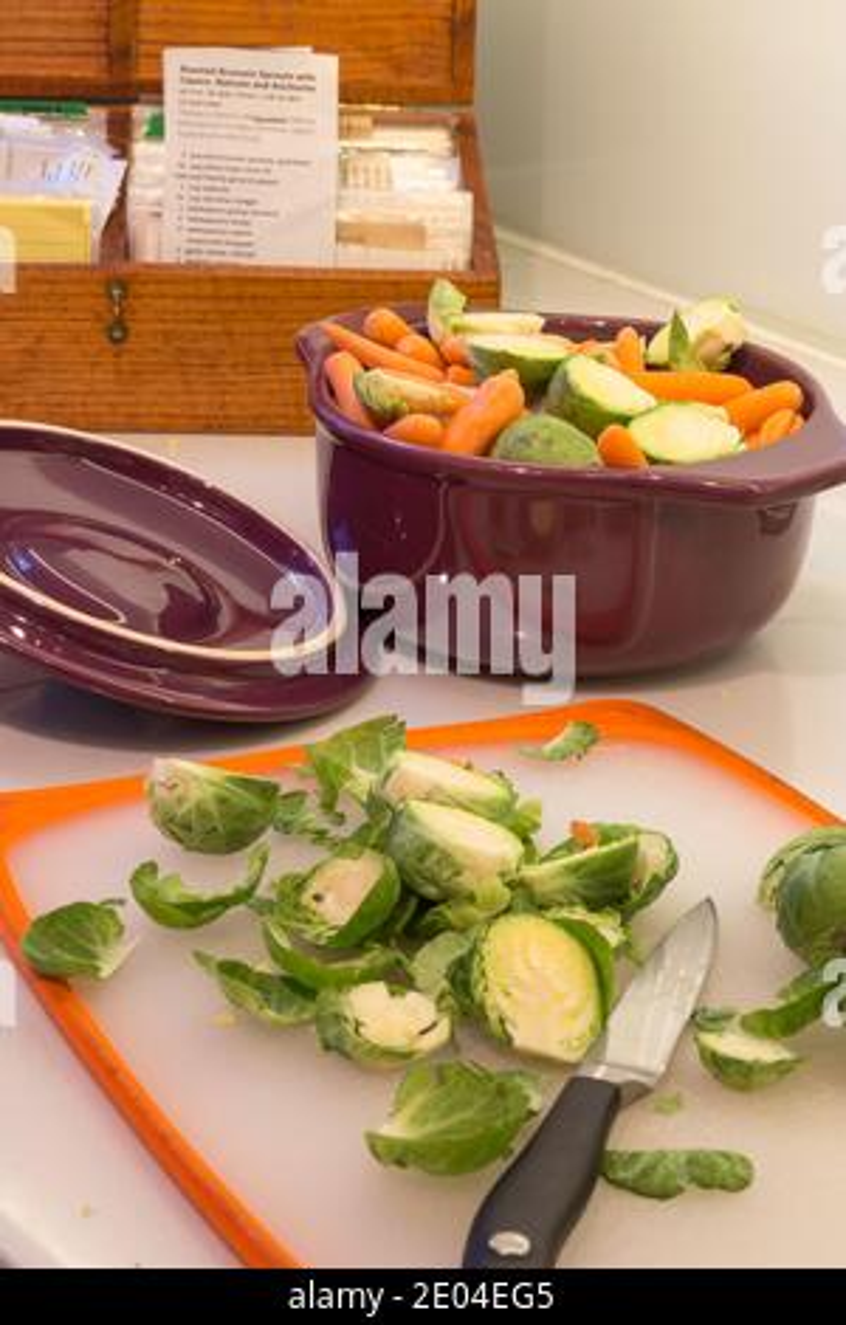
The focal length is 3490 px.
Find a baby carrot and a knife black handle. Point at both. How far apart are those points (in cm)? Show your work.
Baby carrot: at (376, 353), depth ≈ 138.0 cm
Knife black handle: at (545, 1182), depth ≈ 97.5 cm
Offset in the image plane ≈ 27.3 cm
Depth offset = 138.0 − 97.5 = 40.5 cm
Distance = √(offset in the image plane² + depth offset²) = √(27.3² + 40.5²) = 48.8 cm
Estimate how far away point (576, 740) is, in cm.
126.6
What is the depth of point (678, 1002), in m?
1.080
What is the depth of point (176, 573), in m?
1.365
